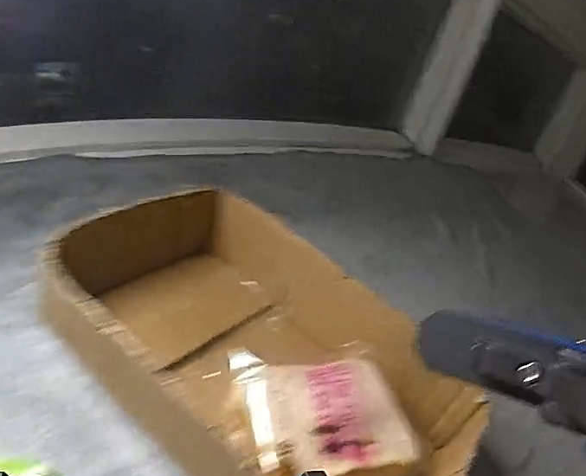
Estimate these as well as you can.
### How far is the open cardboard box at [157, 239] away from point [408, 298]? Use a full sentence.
Between the open cardboard box at [157, 239] and point [408, 298], the distance is 25.3 cm.

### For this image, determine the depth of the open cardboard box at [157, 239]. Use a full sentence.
The scene depth at the open cardboard box at [157, 239] is 37.8 cm.

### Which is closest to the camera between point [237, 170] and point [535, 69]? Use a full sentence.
Point [237, 170] and point [535, 69] differ in depth, and the closer of them is point [237, 170].

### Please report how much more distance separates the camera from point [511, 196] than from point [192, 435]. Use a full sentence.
The distance from the camera to point [511, 196] exceeds that to point [192, 435] by 74.0 cm.

